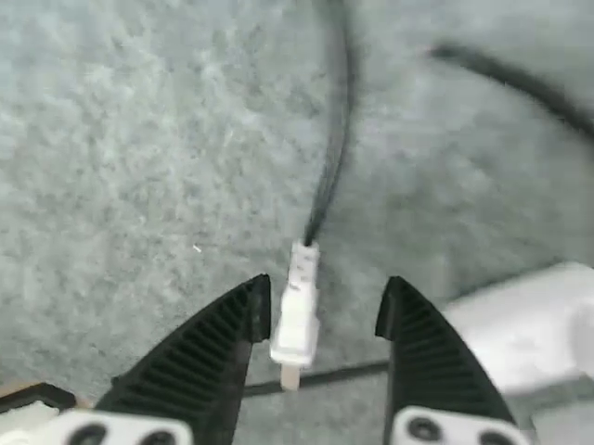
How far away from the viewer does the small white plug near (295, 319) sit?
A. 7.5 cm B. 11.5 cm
B. 11.5 cm
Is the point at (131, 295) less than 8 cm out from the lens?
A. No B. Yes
A. No
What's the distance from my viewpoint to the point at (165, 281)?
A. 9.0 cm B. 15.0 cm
B. 15.0 cm
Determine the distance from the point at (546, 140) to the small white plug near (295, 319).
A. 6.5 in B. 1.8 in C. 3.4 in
C. 3.4 in
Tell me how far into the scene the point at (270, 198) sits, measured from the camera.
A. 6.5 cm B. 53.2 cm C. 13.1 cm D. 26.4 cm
C. 13.1 cm
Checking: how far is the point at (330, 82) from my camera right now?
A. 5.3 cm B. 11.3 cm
B. 11.3 cm
